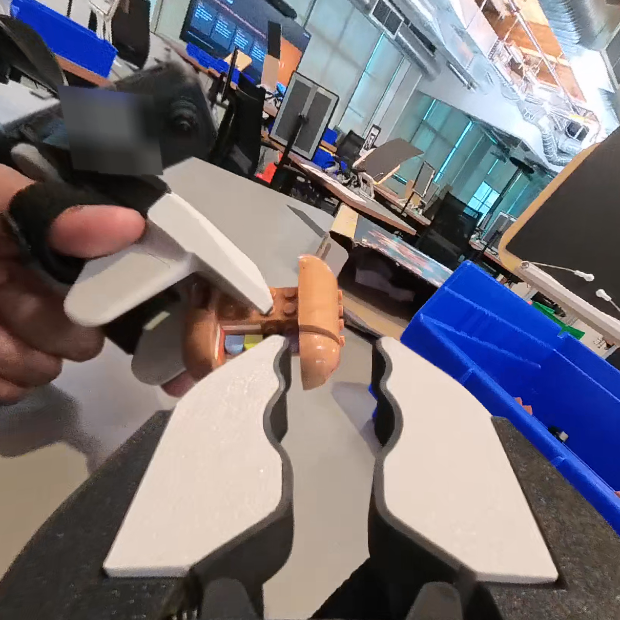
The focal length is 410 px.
the spot at (463, 503) depth value - 6.8 cm
the blue bin at (587, 415) depth value - 44.2 cm
the spot at (202, 117) depth value - 25.5 cm
the spot at (318, 99) depth value - 217.5 cm
the spot at (584, 507) depth value - 6.7 cm
the spot at (168, 505) depth value - 6.9 cm
nearer to lens (the spot at (268, 392) / the spot at (36, 383)) - the spot at (268, 392)
distance from the spot at (168, 505) to the blue bin at (587, 415) - 51.4 cm
